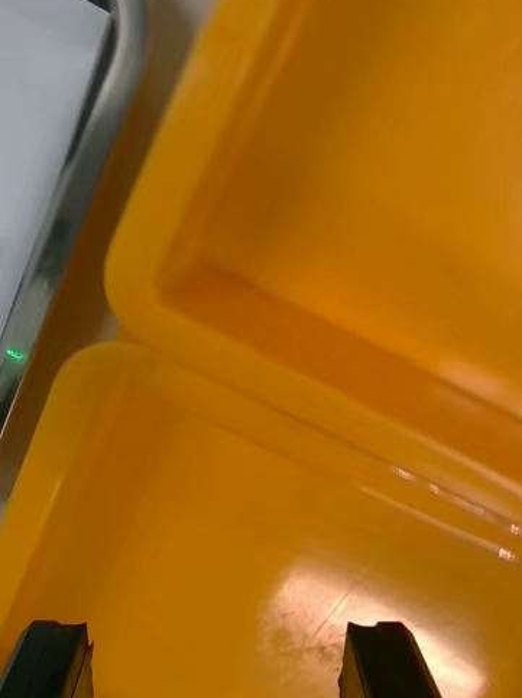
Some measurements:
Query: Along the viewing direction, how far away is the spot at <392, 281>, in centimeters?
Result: 24.5 centimeters
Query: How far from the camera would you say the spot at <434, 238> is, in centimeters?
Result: 23.8 centimeters
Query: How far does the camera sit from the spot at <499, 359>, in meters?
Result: 0.254 meters
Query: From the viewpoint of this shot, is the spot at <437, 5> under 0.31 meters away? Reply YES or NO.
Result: YES
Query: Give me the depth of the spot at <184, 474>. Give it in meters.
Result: 0.278 meters
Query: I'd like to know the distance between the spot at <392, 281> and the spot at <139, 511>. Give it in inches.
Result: 6.6 inches
